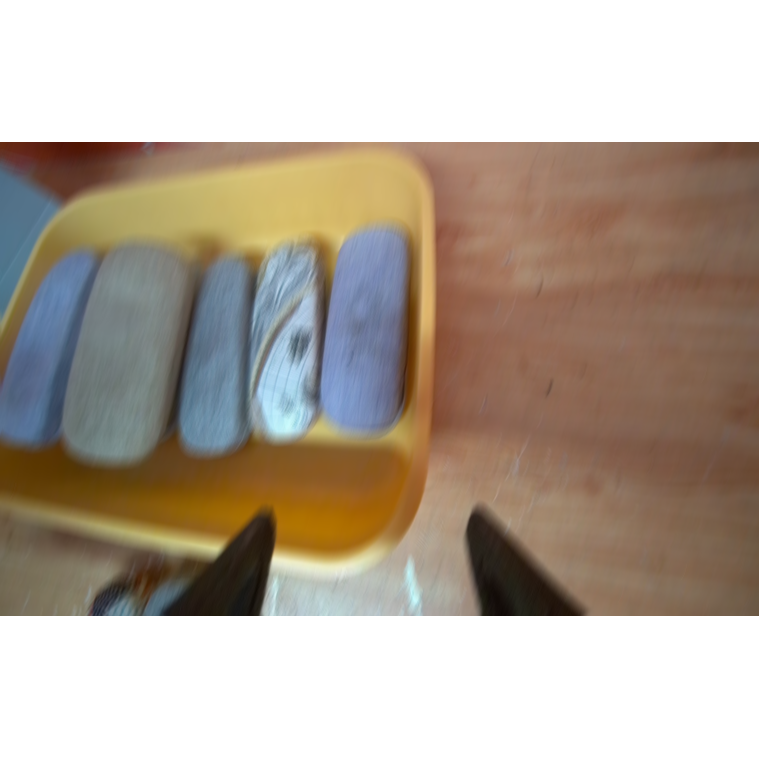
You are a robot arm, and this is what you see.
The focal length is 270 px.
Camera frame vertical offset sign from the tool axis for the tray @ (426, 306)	Up.
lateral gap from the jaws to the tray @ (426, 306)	Right by 0.03 m.
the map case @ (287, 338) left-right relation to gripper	Left.
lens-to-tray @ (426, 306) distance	0.15 m.
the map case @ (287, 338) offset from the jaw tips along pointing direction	0.13 m.
